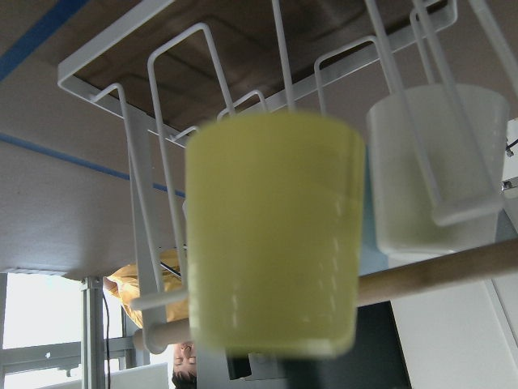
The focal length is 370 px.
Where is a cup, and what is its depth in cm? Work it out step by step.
Location: (276, 178)
Edges: (275, 113), (275, 353)
Size in the image = 353 - 113 = 240 px
Actual size ~ 7.5 cm
Depth = focal length * actual size / size in the image = 370 * 7.5 / 240 = 11.6 cm
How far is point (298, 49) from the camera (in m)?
0.261
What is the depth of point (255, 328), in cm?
11.5
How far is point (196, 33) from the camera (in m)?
0.232
